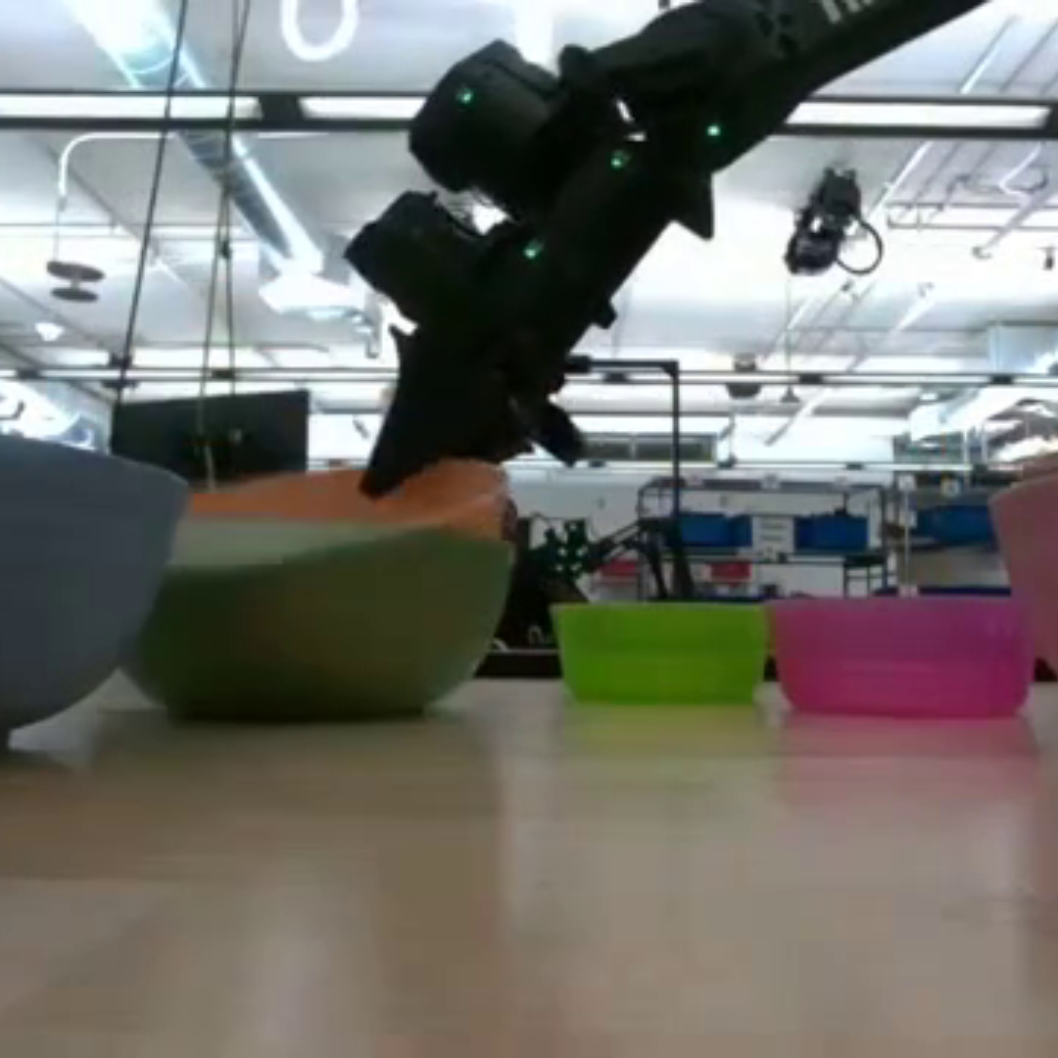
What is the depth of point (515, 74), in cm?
48.2
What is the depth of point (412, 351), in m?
0.447
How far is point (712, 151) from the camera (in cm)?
48.1
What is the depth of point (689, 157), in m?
0.484
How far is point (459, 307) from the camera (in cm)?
38.5
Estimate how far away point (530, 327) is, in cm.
44.8
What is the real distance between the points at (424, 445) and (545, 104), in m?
0.178
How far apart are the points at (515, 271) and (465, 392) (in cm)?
6.5
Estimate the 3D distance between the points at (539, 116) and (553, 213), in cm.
5.2
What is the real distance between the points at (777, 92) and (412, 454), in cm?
24.6
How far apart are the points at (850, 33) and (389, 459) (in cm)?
29.3
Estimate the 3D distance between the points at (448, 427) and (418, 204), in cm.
11.2
